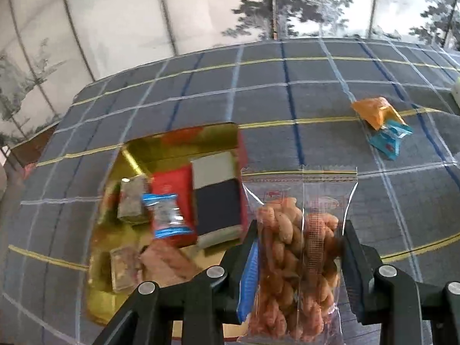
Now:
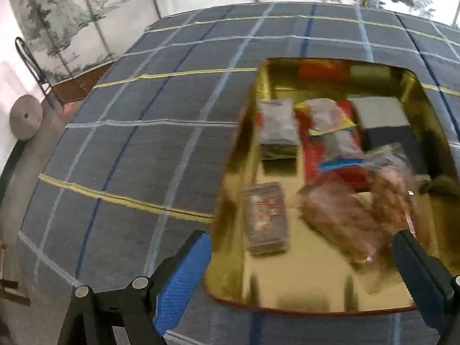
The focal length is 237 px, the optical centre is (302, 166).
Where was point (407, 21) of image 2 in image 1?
[290, 48]
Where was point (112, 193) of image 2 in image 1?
[54, 258]
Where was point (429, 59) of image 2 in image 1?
[294, 88]
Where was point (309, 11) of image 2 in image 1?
[194, 63]
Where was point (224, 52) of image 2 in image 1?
[118, 126]
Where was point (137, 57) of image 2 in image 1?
[64, 135]
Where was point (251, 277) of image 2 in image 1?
hidden
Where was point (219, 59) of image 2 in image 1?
[114, 135]
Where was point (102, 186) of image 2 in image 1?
[47, 253]
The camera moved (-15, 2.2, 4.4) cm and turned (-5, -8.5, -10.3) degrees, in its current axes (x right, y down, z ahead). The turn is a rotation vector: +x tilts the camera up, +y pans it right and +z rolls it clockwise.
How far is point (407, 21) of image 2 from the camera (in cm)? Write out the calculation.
Same point in image 1: (290, 48)
Lens distortion: too large to triangulate
Depth ≈ 45.4 cm
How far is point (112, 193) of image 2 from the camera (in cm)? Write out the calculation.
Same point in image 1: (54, 258)
Lens distortion: too large to triangulate
Depth ≈ 20.2 cm
